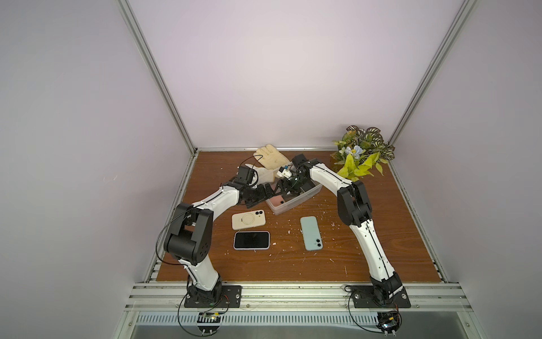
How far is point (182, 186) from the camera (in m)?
1.134
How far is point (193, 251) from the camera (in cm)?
47.8
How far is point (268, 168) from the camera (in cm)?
113.0
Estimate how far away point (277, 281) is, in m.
0.785
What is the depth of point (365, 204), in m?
0.666
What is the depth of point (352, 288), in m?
0.765
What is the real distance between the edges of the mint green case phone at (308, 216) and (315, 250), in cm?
14.8
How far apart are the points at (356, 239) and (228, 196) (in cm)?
45.3
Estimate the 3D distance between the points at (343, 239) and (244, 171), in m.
0.518
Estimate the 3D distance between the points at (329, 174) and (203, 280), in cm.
52.3
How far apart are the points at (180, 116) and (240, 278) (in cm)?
85.1
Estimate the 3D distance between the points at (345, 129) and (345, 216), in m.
0.510
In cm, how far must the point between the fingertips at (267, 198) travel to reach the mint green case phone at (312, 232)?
25.0
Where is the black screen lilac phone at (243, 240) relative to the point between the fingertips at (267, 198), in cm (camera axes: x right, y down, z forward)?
-10.2, 17.6, -5.5
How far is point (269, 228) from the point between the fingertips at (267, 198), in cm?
13.6
